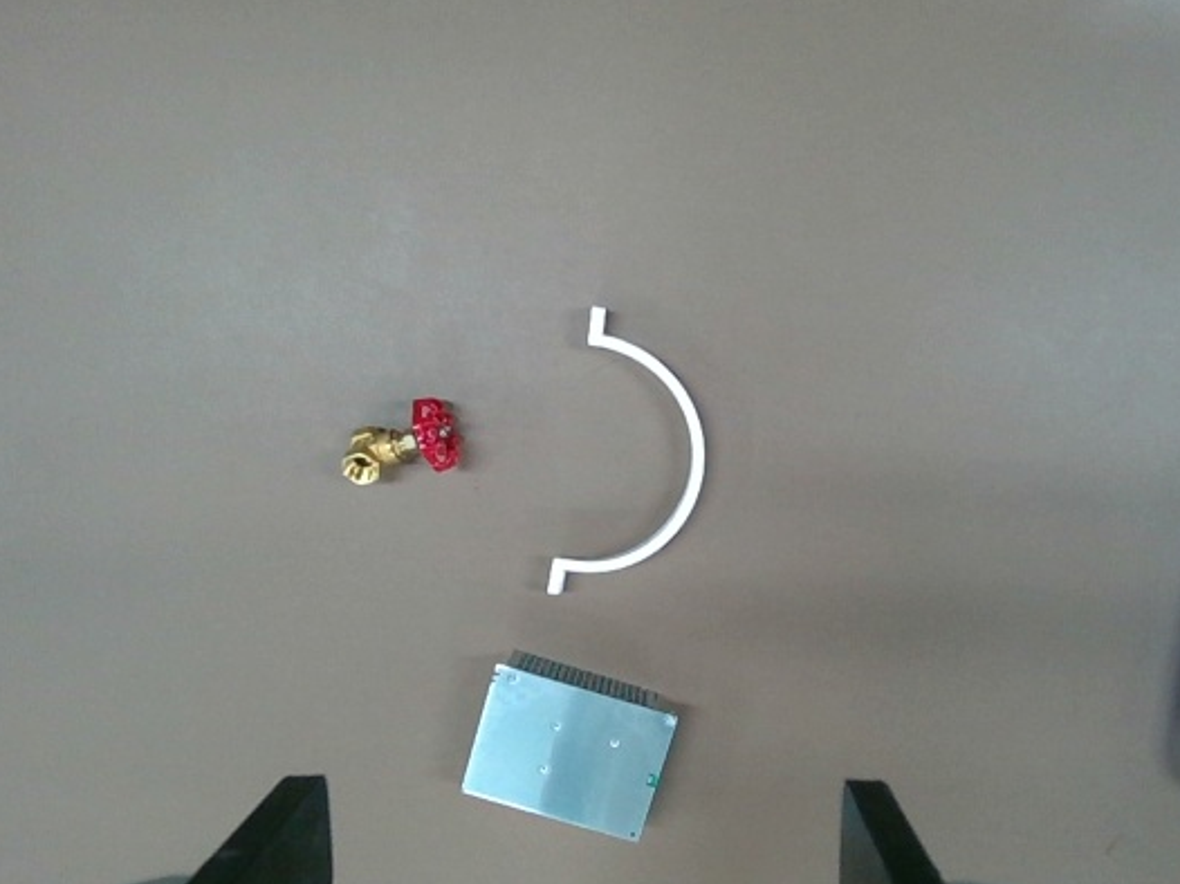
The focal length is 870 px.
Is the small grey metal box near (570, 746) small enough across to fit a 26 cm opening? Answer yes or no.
yes
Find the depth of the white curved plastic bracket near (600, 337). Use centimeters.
58.3 cm
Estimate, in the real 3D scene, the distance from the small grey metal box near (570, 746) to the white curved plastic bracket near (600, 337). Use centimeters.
28.1 cm
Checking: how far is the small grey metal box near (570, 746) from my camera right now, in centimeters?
60.2 cm
